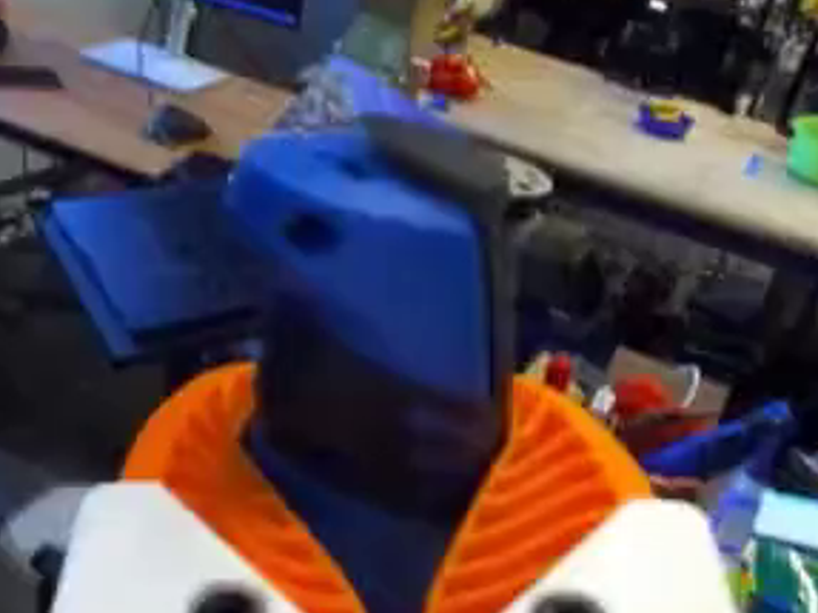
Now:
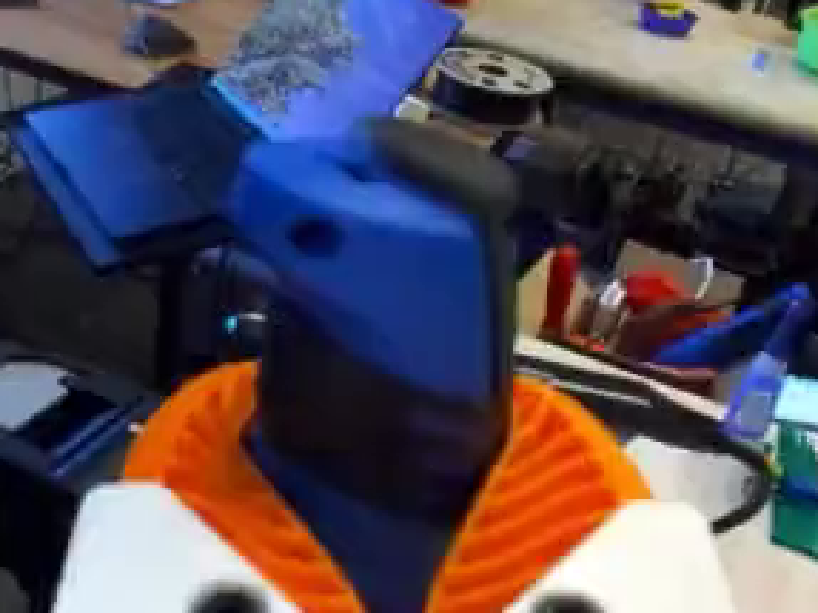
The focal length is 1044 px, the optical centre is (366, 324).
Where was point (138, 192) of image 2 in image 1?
[157, 285]
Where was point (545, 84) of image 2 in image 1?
[545, 185]
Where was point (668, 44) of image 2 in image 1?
[665, 146]
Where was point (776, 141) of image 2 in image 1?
[766, 246]
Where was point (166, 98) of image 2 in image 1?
[186, 192]
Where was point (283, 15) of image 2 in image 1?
[300, 117]
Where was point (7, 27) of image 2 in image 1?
[31, 108]
